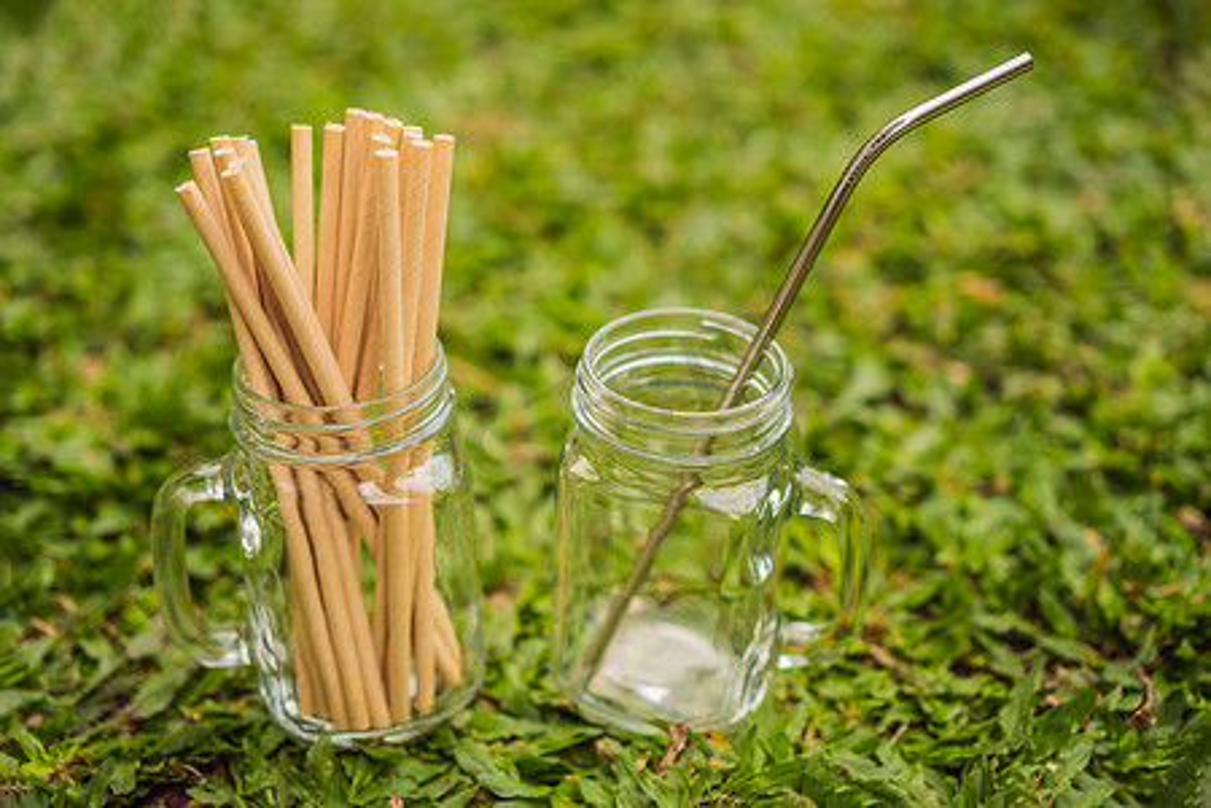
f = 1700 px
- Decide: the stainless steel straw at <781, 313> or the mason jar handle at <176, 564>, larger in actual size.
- the stainless steel straw
